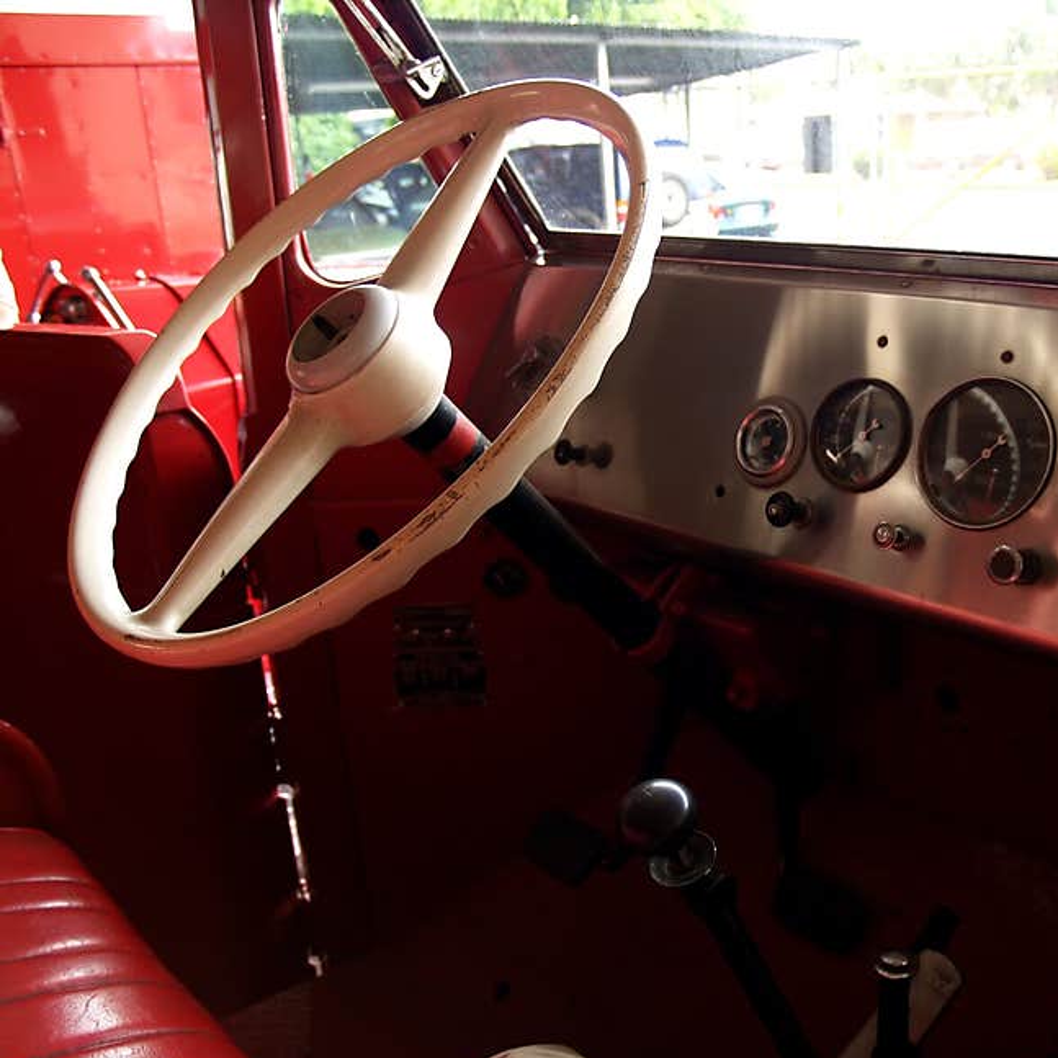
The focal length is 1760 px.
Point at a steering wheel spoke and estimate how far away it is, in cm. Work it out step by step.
Pixel: (246, 514)
Endpoints: (152, 630), (326, 417)
Apparent size = sqrt((326 - 152)^2 + (630 - 417)^2) = 275 px
True size ≈ 17.4 cm
Distance from the camera = focal length * true size / apparent size = 1760 * 17.4 / 275 = 111.4 cm
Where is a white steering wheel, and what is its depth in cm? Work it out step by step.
Pixel: (355, 385)
Endpoints: (110, 640), (615, 100)
Apparent size = sqrt((615 - 110)^2 + (640 - 100)^2) = 739 px
True size ≈ 45.9 cm
Distance from the camera = focal length * true size / apparent size = 1760 * 45.9 / 739 = 109.3 cm
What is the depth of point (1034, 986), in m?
1.54
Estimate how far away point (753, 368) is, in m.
1.41
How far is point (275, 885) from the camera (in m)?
1.71
